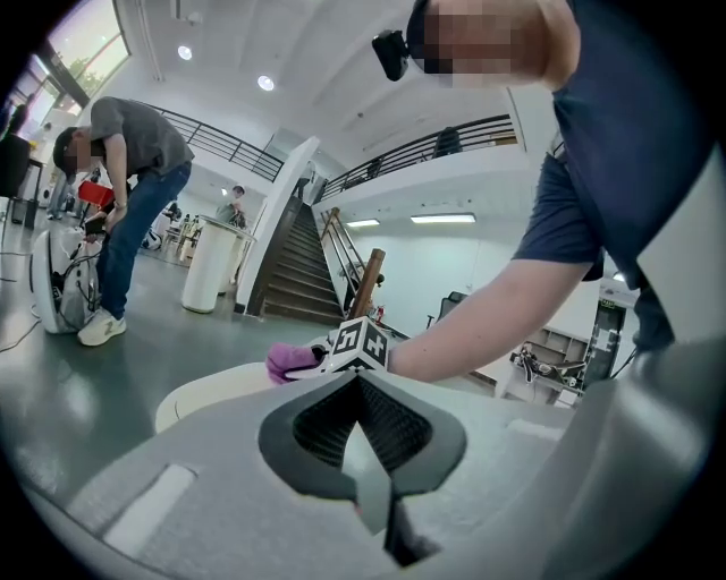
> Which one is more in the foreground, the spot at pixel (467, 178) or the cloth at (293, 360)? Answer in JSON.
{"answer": "cloth at (293, 360)"}
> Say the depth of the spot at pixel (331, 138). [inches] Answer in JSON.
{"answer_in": 185}
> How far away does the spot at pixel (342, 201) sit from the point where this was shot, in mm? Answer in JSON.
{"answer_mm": 3855}
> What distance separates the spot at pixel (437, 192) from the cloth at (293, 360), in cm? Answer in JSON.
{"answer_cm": 288}
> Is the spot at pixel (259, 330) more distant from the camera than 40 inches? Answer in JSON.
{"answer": true}
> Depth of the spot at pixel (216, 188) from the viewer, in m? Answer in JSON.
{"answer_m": 4.12}
